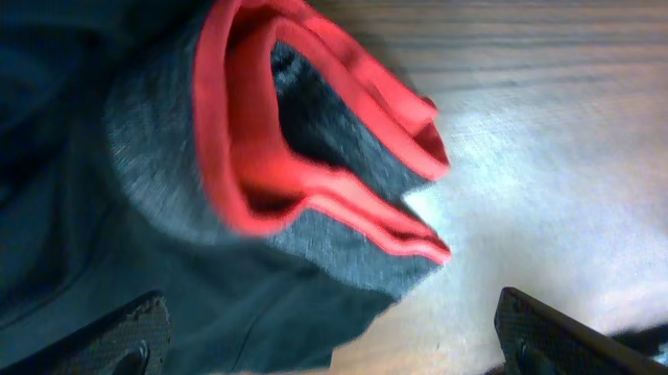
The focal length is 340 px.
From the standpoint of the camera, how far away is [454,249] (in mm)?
235

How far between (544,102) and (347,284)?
15.5cm

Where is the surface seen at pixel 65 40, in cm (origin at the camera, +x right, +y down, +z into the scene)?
(-9.7, -5.3, 12.0)

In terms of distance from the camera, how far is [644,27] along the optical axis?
181 mm

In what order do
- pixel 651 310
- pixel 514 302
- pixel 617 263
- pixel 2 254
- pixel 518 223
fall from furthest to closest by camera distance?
1. pixel 651 310
2. pixel 617 263
3. pixel 518 223
4. pixel 2 254
5. pixel 514 302

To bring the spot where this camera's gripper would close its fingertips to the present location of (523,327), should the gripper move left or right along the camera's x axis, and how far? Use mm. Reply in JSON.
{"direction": "right", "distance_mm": 47}

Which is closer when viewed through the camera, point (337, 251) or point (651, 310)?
point (337, 251)

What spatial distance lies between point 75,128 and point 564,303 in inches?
15.30

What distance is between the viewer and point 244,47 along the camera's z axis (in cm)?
9.8

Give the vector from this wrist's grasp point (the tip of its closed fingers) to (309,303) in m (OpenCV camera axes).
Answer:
(-0.016, 0.038, 0.115)

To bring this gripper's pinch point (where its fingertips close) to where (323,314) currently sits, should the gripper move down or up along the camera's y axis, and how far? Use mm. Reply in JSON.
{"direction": "down", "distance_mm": 49}

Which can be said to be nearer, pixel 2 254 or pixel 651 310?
pixel 2 254

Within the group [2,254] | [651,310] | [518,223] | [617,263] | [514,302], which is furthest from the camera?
[651,310]

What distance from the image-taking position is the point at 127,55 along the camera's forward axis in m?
0.125

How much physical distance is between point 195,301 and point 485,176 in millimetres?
185

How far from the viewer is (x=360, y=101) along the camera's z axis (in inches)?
4.78

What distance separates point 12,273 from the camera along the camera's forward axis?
0.151 m

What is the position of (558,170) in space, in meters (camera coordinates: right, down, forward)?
(0.146, -0.012, 0.221)

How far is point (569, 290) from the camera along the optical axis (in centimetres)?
30.3

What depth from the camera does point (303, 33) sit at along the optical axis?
0.363 feet

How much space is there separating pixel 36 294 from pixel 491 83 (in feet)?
0.809

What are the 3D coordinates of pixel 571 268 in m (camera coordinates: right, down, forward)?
(0.200, 0.068, 0.286)

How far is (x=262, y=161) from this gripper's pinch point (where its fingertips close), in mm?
47

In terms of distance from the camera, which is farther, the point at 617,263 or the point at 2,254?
the point at 617,263

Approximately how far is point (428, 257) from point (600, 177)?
0.482ft

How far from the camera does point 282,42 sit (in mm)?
109

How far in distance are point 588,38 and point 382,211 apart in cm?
14.5
